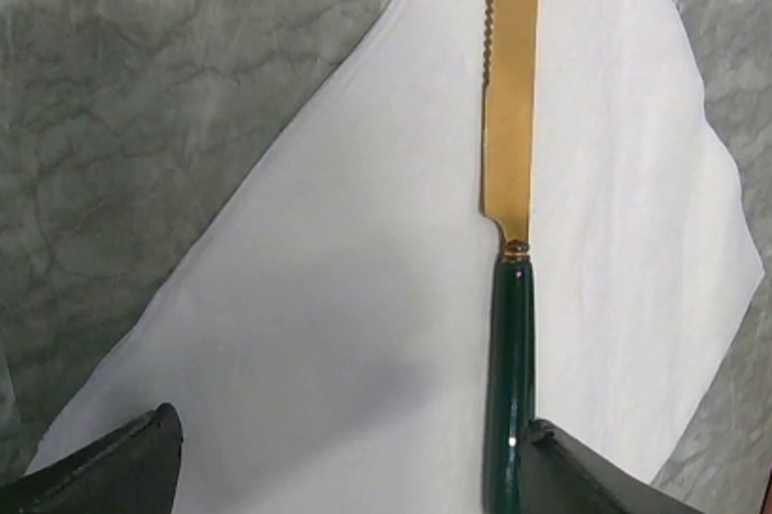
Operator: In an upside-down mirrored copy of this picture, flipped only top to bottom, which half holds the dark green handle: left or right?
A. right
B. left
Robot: A.
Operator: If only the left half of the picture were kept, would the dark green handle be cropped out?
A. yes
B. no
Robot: A.
